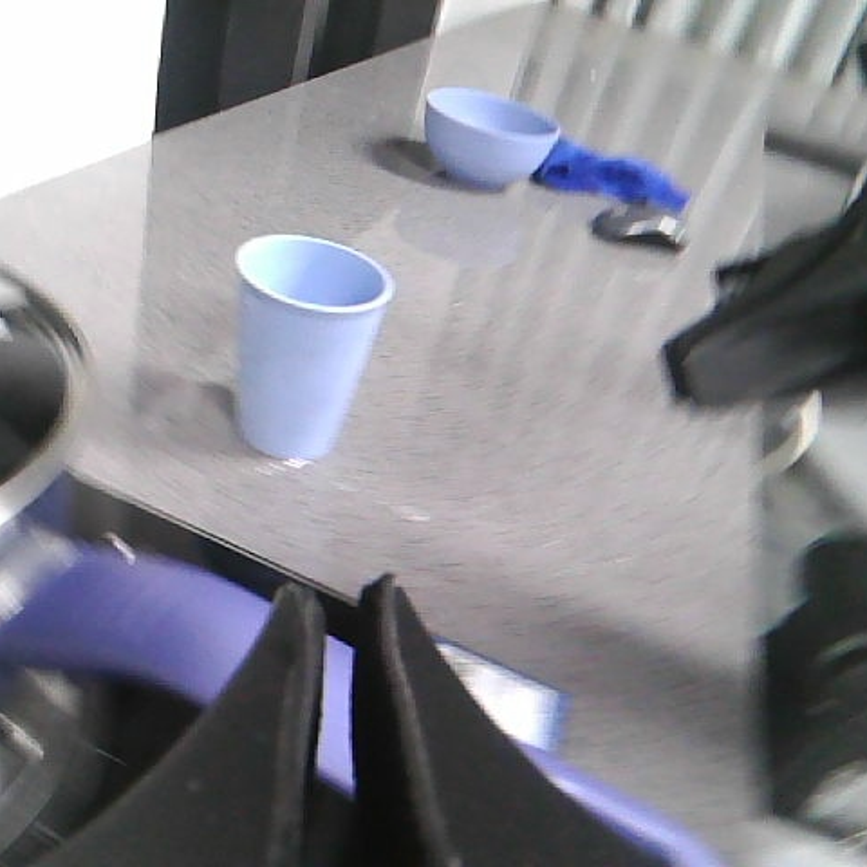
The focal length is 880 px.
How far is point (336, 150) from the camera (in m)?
0.96
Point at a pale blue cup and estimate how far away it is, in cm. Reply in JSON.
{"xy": [304, 374], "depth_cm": 46.1}
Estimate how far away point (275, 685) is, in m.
0.08
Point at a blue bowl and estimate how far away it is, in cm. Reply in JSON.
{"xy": [490, 139], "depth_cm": 88.0}
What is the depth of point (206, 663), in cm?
18.6
